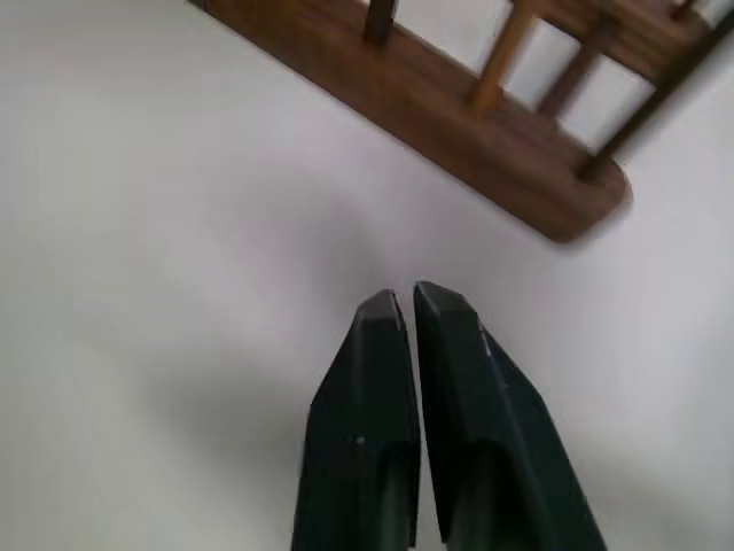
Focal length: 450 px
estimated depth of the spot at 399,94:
0.142 meters
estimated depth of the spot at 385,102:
0.148 meters
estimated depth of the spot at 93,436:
0.108 meters
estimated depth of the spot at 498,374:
0.066 meters
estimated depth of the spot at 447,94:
0.138 meters
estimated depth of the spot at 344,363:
0.070 meters
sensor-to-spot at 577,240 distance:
0.155 meters
